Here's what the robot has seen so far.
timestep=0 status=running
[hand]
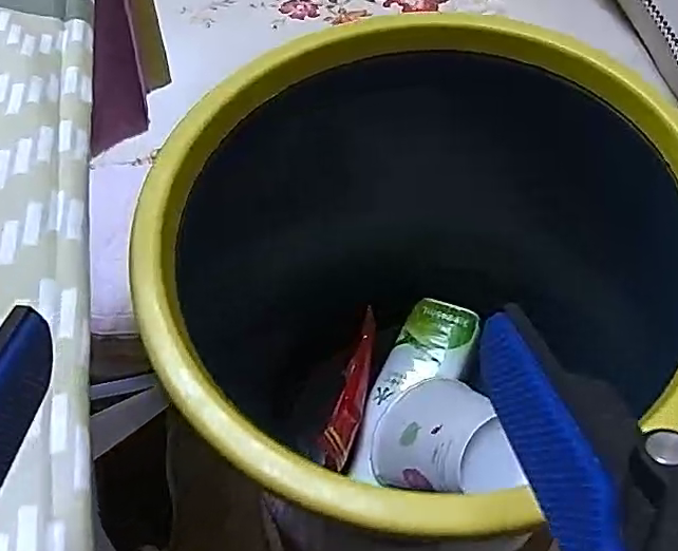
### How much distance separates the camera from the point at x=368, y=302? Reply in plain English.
The point at x=368, y=302 sits about 0.43 m away.

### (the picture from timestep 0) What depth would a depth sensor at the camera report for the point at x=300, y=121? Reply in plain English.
The point at x=300, y=121 sits about 0.31 m away.

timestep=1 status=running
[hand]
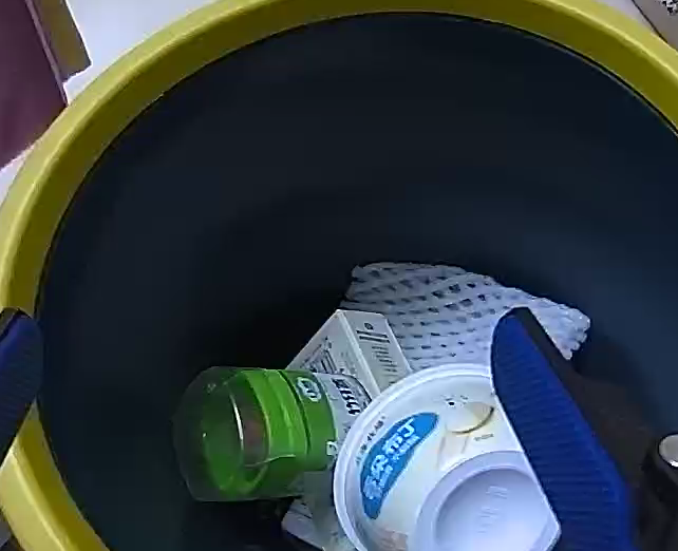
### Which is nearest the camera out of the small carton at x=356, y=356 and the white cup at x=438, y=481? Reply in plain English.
The closer one is the white cup.

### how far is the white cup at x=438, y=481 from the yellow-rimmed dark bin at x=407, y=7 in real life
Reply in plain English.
~0.17 m

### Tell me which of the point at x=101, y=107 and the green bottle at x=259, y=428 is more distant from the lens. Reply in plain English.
The green bottle at x=259, y=428 is further.

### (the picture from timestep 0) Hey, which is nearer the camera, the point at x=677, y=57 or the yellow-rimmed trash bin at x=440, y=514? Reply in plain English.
That would be the yellow-rimmed trash bin at x=440, y=514.

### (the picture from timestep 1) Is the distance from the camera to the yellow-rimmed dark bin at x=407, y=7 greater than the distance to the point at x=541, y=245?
No.

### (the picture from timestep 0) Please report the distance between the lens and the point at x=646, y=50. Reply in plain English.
1.02 m from the camera.

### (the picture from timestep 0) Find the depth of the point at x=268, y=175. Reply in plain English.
Looks like 0.32 m.

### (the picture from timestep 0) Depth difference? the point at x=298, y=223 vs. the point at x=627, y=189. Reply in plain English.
Approximately 0.06 m.

